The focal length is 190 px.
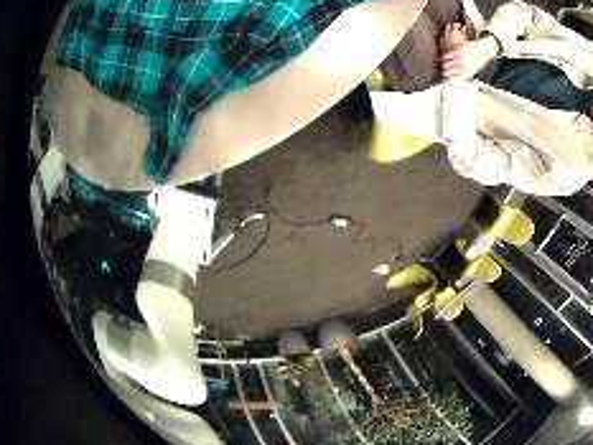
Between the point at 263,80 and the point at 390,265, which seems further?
the point at 390,265

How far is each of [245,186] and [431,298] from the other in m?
2.843

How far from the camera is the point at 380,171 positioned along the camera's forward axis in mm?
1188

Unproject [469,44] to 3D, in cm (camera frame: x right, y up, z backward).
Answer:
(36.8, 39.4, -17.6)

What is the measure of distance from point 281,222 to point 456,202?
5.986 feet

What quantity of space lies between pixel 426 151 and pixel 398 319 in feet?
10.673

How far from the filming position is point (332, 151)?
1.053 meters

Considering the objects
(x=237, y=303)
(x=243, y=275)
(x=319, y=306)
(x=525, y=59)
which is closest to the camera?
(x=525, y=59)

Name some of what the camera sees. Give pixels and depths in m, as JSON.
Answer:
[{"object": "shirt", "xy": [227, 19], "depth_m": 0.133}, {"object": "table", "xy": [265, 110], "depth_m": 0.220}]

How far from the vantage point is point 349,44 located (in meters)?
0.164

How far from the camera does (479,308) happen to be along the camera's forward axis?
2.199 metres

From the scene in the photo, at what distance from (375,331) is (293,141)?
11.625 ft

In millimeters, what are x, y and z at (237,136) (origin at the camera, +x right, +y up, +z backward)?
(-82, 104, -239)

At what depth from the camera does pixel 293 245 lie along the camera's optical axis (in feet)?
5.120

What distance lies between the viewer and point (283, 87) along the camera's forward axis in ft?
0.662

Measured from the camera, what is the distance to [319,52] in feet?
0.564

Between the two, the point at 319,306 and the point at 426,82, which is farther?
the point at 319,306

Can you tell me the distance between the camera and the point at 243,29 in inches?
5.44
